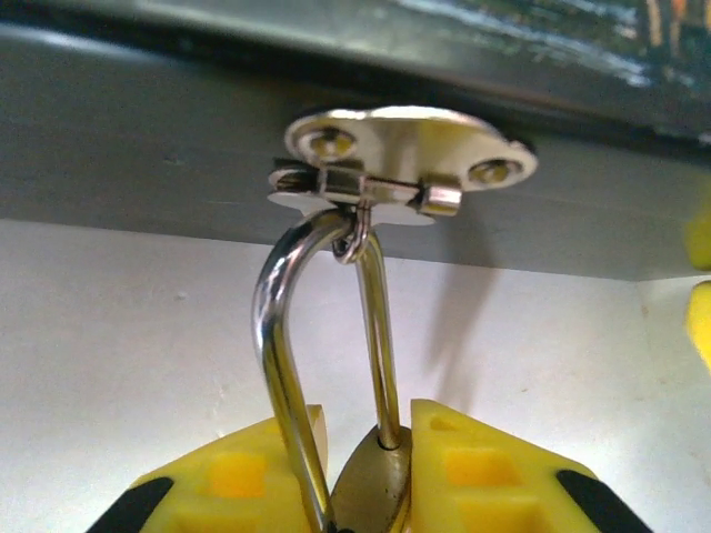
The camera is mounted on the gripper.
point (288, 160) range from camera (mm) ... 62
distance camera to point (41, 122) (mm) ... 56
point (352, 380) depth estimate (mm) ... 114
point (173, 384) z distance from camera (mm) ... 103
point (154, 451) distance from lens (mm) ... 101
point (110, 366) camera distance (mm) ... 101
